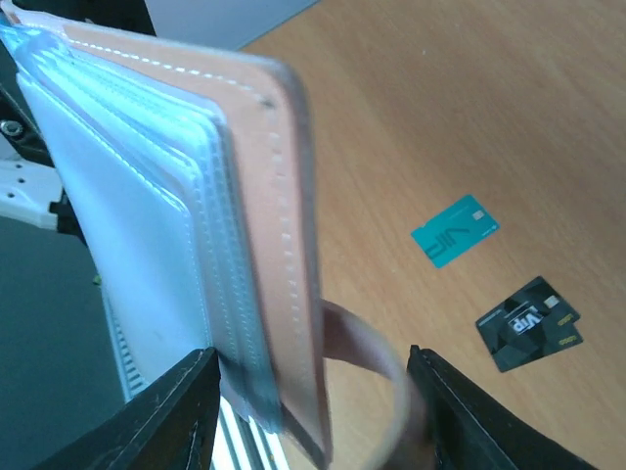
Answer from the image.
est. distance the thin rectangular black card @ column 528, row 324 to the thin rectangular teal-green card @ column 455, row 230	12 cm
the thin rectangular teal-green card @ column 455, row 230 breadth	5 cm
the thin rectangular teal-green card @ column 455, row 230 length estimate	9 cm
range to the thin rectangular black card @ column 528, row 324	39 cm
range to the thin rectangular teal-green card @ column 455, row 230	44 cm
